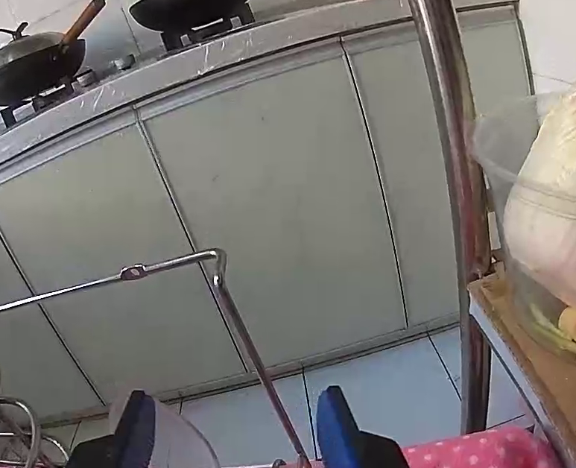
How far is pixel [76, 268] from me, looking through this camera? About 35.3 in
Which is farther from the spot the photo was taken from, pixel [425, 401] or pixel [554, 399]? Pixel [425, 401]
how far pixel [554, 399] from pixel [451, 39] About 11.2 in
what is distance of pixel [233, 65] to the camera About 30.2 in
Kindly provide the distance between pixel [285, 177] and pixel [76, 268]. About 18.7 in
